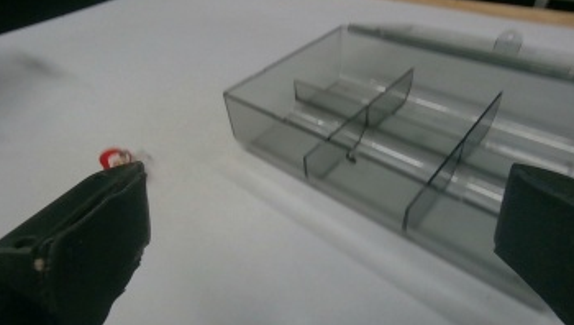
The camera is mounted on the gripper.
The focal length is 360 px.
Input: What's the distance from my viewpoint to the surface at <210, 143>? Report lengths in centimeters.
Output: 24.8
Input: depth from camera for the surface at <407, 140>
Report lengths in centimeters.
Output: 22.7
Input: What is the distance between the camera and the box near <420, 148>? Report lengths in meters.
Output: 0.220
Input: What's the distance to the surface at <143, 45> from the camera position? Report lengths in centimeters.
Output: 39.7
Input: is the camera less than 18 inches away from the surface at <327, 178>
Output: yes
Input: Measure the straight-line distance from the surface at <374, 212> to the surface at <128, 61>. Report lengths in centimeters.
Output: 31.0
